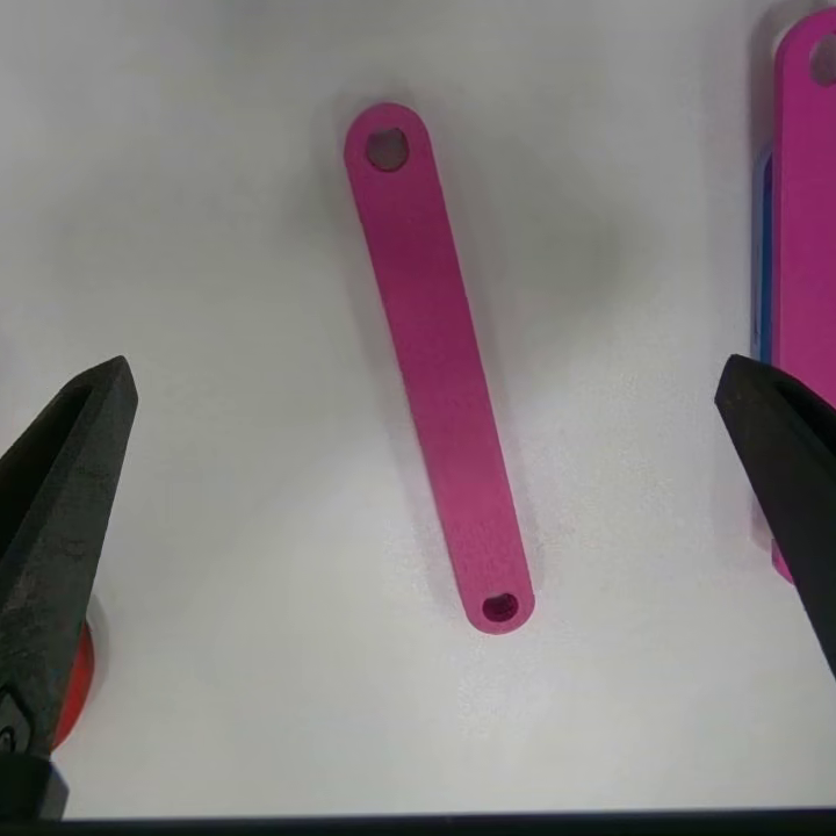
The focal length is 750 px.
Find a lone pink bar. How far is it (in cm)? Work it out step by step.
Position in the image: (439, 366)
Opposite edges: (375, 104), (507, 631)
Apparent span = √((507 − 375)² + (631 − 104)²) = 543 px
Actual span ≈ 12.8 cm
Distance from the camera = focal length × actual span / apparent span = 750 × 12.8 / 543 = 17.7 cm
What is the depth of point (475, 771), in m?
0.215
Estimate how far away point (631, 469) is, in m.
0.185
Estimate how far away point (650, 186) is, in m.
0.162
